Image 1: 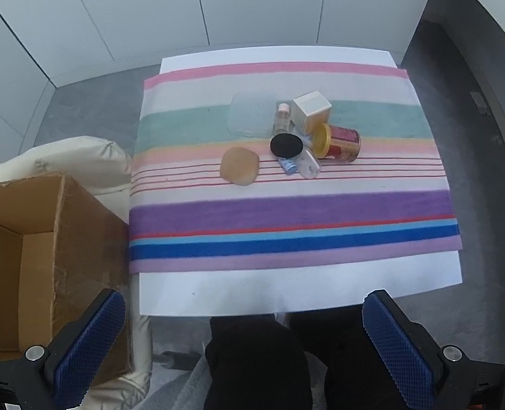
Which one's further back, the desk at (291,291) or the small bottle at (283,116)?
the small bottle
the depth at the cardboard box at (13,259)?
43.8 centimetres
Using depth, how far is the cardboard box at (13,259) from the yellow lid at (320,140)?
65.3 centimetres
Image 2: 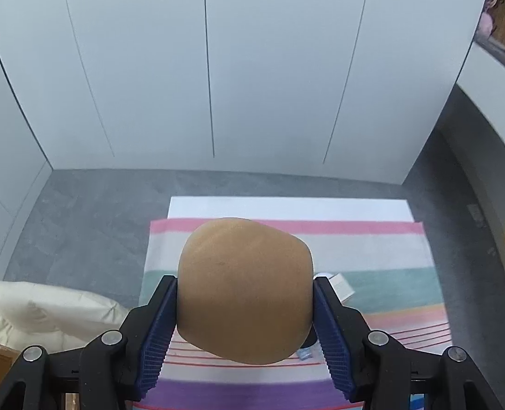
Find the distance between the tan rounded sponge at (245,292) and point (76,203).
129.6 centimetres
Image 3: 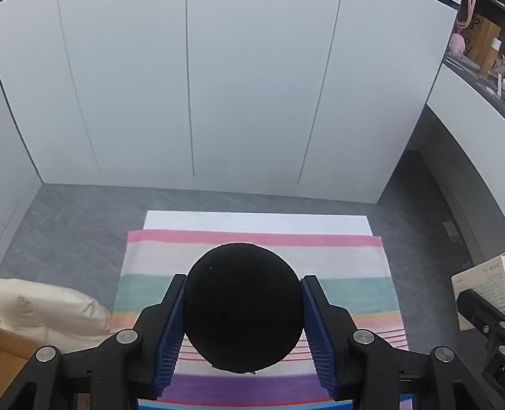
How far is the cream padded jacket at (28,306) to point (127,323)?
21.3 centimetres
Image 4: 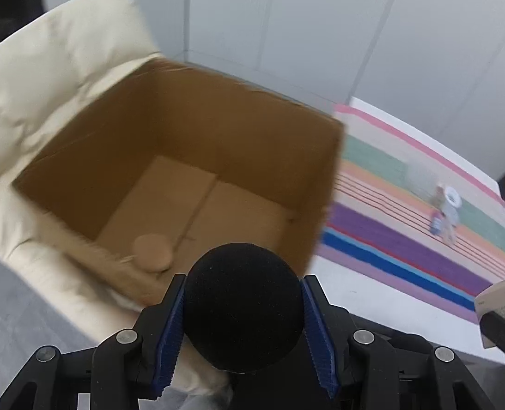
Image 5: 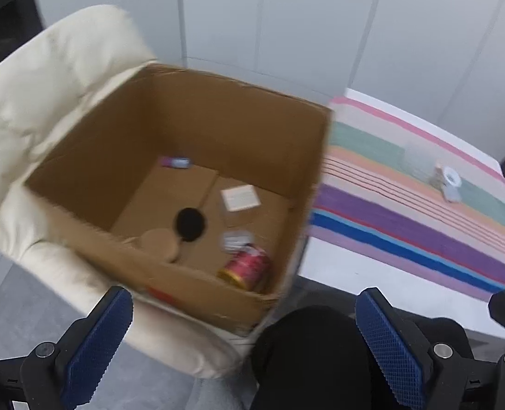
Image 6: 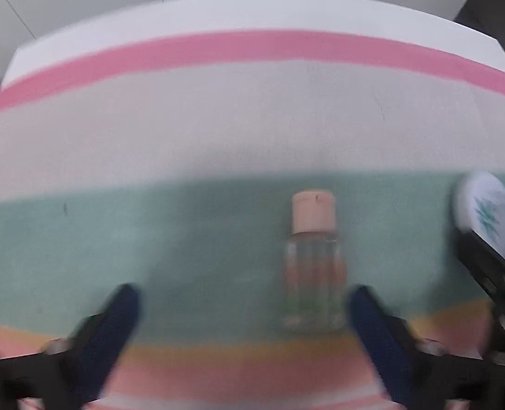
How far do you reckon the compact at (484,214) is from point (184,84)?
19.9 centimetres
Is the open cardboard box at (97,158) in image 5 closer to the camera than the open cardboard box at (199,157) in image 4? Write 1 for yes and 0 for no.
1
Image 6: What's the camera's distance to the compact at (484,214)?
12.7 centimetres
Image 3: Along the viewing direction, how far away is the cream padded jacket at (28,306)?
39.8 centimetres
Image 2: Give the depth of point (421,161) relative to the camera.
140.0 centimetres
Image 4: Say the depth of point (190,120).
43.6 centimetres
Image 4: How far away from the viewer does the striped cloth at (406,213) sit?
50.7 centimetres
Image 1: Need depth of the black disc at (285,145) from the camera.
45.6 centimetres
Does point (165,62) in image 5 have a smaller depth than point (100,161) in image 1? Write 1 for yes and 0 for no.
0
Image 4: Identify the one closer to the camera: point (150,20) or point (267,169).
point (267,169)
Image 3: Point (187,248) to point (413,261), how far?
106.4 centimetres
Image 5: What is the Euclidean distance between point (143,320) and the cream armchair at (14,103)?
40.5 centimetres
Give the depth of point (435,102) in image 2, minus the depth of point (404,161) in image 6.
73.4 centimetres
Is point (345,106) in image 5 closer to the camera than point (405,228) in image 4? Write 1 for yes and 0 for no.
0
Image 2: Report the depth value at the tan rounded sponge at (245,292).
10.7 centimetres
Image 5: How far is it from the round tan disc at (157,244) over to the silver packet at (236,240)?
12.7 centimetres
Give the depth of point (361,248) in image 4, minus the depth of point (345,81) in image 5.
-73.6 centimetres
